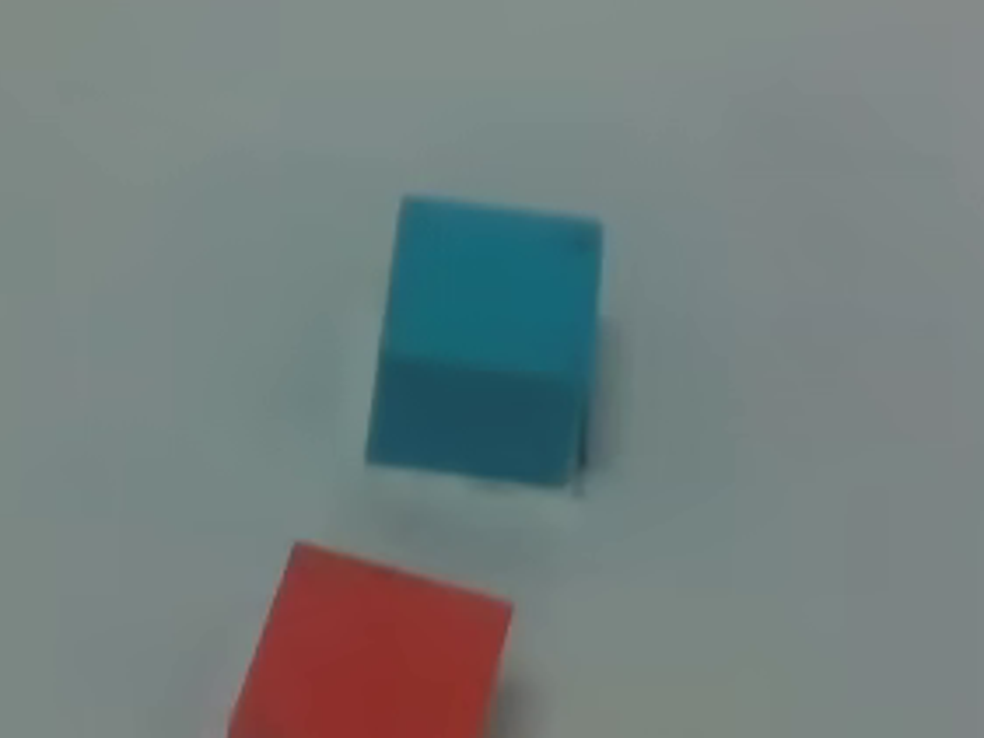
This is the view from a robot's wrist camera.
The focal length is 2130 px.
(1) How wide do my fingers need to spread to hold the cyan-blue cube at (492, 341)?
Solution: 4.0 centimetres
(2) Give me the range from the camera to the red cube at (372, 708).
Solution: 35.8 centimetres
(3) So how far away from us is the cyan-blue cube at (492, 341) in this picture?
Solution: 40.2 centimetres
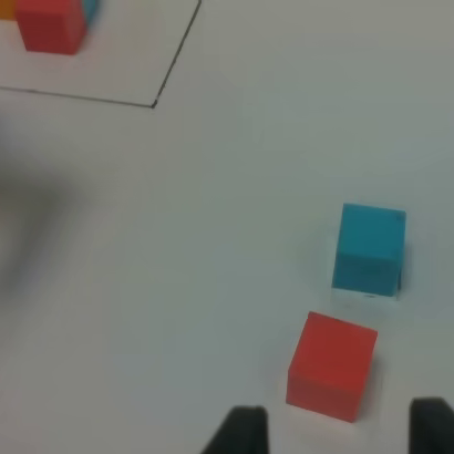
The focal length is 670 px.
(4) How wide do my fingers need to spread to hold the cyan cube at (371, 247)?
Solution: 4.2 centimetres
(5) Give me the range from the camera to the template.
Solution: 56.1 centimetres
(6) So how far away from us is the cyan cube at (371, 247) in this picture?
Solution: 41.1 centimetres
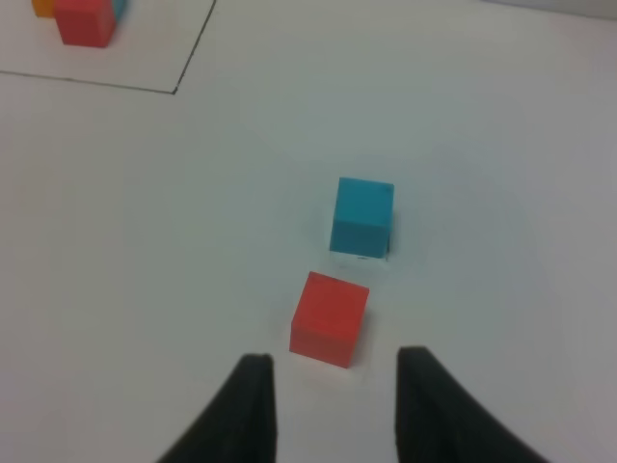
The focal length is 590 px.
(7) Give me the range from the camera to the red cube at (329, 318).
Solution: 36.3 centimetres
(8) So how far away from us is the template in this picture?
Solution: 55.2 centimetres
